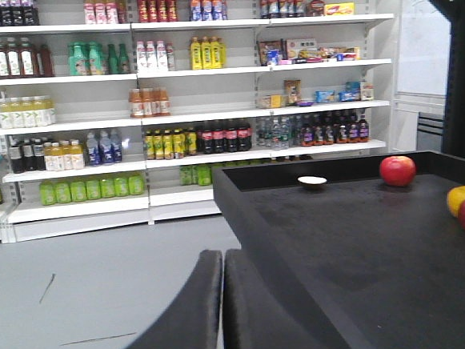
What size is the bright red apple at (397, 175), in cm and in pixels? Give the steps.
Actual size ≈ 8.5 cm
Endpoints: (397, 156), (397, 186)
Apparent size = 186 - 156 = 30 px
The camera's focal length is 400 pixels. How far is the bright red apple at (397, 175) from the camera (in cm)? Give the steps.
Depth = focal length · actual size / apparent size = 400 · 8.5 / 30 = 113.3 cm
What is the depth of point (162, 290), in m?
1.949
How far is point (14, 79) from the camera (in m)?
2.431
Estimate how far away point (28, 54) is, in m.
2.428
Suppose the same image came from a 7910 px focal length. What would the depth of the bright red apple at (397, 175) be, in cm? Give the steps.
Depth = focal length · actual size / apparent size = 7910 · 8.5 / 30 = 2241.2 cm
